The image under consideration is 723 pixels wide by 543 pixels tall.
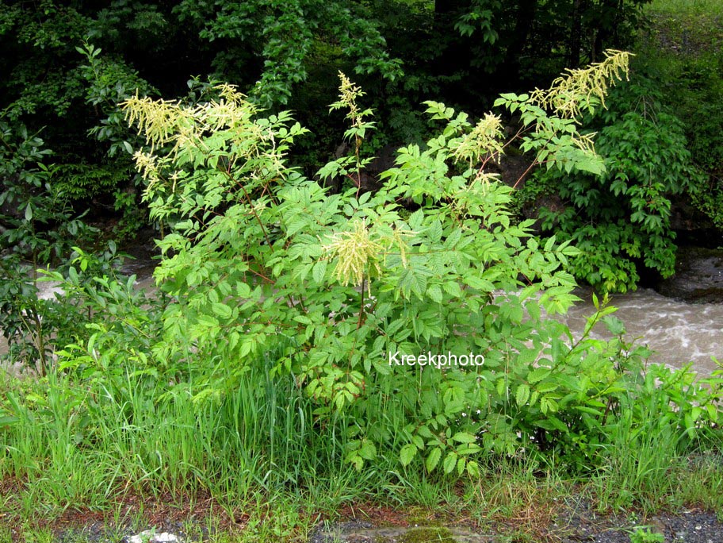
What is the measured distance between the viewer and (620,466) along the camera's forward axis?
9.06 ft

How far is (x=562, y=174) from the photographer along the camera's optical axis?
342 inches

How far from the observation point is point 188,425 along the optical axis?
2736mm

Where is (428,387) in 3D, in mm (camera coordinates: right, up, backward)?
(291, -502, -2852)

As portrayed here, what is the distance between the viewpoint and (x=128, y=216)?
10055 millimetres

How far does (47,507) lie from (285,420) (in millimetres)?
1004

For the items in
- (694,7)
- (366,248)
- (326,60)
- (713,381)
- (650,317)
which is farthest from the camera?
(694,7)

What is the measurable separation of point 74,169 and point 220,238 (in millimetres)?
8505

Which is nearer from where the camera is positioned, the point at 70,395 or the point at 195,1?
the point at 70,395

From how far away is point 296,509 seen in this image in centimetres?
262

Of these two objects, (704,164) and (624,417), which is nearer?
(624,417)

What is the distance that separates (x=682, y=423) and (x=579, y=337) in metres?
4.76

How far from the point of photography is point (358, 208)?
2.78 meters

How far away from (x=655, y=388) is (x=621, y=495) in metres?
0.70

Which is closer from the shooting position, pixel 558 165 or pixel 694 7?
pixel 558 165

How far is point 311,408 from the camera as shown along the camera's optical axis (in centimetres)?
296

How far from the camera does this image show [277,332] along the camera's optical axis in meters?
2.94

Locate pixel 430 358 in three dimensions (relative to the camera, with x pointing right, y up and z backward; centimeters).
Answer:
(30, -38, -286)

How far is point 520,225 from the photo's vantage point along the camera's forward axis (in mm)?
2996

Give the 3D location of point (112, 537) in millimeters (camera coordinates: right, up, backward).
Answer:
(-949, -1016, -2504)

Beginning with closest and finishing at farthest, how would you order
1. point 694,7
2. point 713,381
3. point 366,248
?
point 366,248 → point 713,381 → point 694,7

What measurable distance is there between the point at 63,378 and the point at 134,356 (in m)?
0.52

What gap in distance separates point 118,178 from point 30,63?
1.95 m
